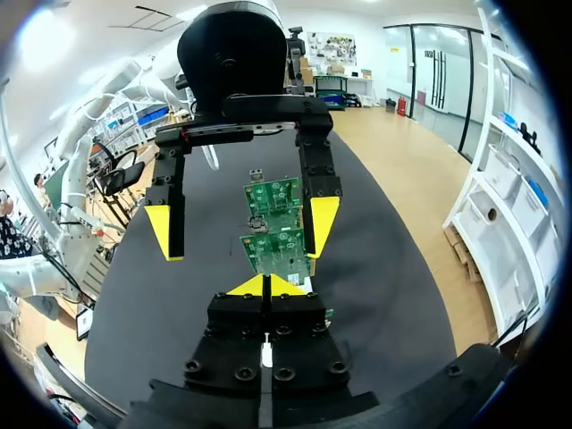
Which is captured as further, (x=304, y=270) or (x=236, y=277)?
(x=236, y=277)

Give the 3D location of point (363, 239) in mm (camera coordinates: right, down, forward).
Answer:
(156, 53, 307)

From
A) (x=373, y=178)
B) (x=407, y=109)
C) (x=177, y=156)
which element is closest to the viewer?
(x=177, y=156)

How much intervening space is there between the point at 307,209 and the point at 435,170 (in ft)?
7.863

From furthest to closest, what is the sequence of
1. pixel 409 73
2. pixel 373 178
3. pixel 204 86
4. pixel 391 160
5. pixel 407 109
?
1. pixel 407 109
2. pixel 409 73
3. pixel 391 160
4. pixel 373 178
5. pixel 204 86

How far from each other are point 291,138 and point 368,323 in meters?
0.608

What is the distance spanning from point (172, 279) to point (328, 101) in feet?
12.774

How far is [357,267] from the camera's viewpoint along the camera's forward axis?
270 millimetres

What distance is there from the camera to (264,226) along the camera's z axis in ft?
0.554

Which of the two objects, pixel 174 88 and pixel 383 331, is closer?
pixel 383 331

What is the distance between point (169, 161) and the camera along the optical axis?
122mm

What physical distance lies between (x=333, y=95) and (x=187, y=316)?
398.9cm

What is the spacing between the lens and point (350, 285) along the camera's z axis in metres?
0.251

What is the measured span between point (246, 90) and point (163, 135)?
72mm

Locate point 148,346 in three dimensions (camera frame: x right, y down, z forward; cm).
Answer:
(-20.8, 22.7, 19.5)

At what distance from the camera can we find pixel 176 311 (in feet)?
0.814

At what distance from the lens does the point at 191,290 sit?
0.907 ft

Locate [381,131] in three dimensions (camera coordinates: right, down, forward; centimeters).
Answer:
(159.9, -116.8, 235.8)

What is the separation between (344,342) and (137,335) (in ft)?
1.104

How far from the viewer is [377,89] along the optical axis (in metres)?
3.271

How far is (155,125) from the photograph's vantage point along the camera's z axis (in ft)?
11.628

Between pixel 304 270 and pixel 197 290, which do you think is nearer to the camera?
pixel 304 270

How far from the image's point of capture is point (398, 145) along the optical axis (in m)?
2.025
